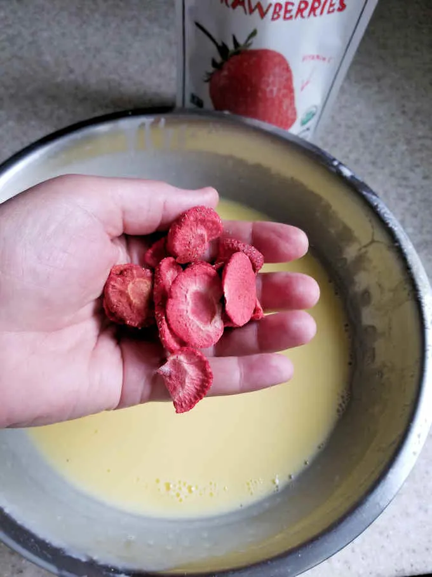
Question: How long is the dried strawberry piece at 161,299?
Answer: 3.2 centimeters

